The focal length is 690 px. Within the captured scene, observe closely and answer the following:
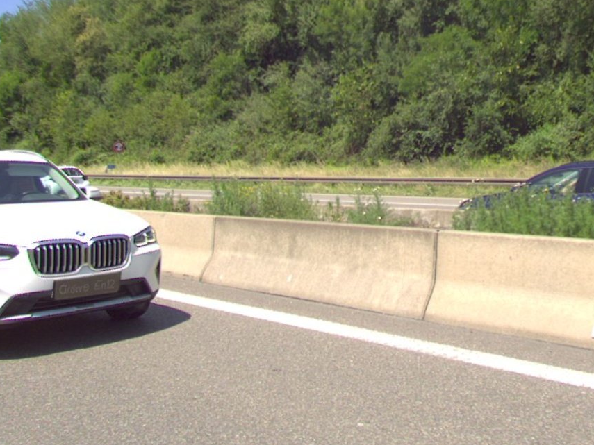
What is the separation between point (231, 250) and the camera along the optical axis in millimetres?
8723

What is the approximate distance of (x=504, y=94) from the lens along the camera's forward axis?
35496 mm

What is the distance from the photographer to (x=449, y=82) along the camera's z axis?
122ft

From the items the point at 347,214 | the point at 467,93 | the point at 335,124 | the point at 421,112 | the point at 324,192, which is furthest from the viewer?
the point at 335,124

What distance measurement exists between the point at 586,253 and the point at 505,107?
104ft

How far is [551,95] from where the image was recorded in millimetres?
37305

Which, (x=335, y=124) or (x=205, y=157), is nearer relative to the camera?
(x=335, y=124)

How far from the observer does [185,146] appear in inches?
2251

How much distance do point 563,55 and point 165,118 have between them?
4046cm

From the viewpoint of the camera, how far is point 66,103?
262 ft

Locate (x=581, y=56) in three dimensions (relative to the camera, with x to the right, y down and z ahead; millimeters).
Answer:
(15126, -8544, 35014)

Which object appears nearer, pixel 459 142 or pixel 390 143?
pixel 459 142

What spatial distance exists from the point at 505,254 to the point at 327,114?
4569cm

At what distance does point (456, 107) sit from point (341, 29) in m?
10.5

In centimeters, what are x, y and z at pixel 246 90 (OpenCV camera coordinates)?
(-428, -1098, 5922)

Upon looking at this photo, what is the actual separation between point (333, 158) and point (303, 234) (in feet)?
126

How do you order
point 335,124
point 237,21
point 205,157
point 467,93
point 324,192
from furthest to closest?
point 237,21
point 205,157
point 335,124
point 467,93
point 324,192

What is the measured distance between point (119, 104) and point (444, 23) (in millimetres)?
37690

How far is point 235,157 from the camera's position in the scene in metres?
54.8

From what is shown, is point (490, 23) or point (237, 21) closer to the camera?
point (490, 23)

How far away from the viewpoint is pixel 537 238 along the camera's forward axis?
5787mm

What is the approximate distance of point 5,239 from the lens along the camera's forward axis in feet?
22.5

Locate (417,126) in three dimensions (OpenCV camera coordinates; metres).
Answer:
(6.91, -5.37, 38.93)
